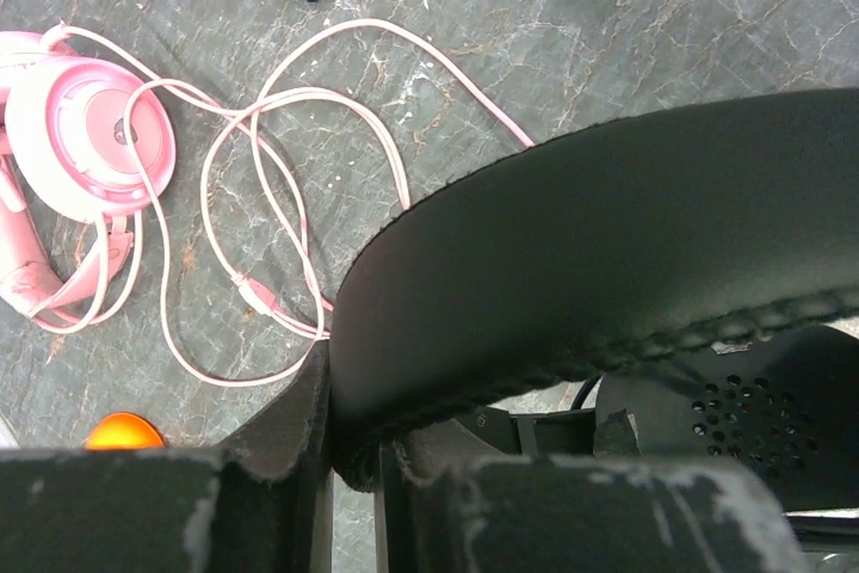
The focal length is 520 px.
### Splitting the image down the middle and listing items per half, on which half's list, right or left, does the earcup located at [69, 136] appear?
left

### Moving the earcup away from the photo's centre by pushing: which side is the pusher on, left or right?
right

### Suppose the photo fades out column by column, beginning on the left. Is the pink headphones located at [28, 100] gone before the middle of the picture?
yes

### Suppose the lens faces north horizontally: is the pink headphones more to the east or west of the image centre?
west

